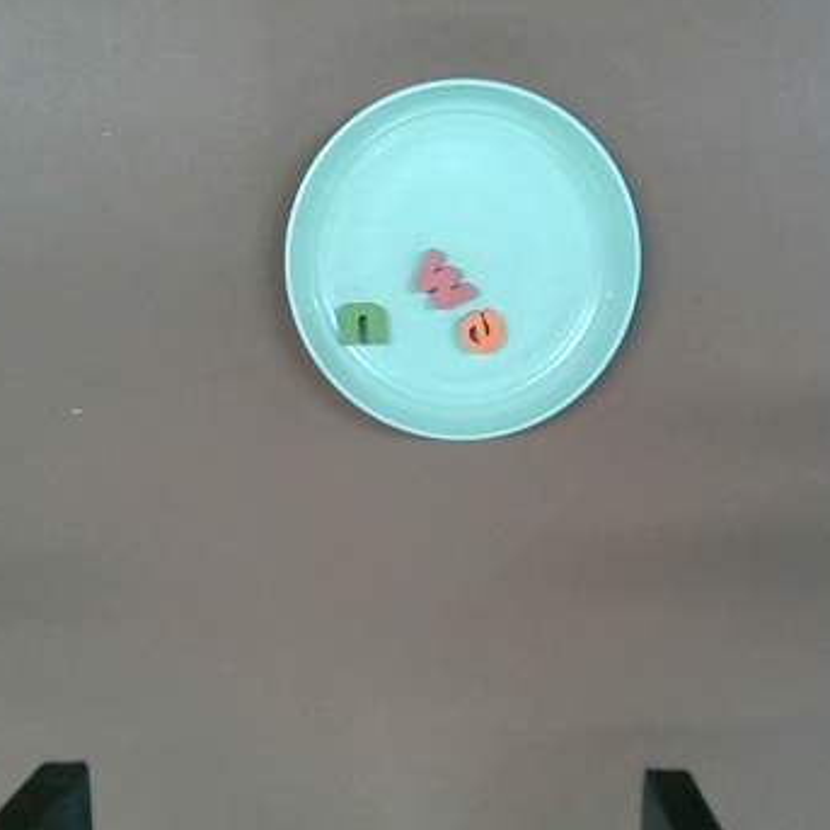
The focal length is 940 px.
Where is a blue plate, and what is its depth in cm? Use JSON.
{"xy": [465, 168], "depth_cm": 52.5}
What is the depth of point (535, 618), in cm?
60.8
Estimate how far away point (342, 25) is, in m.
0.510
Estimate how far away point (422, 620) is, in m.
0.607
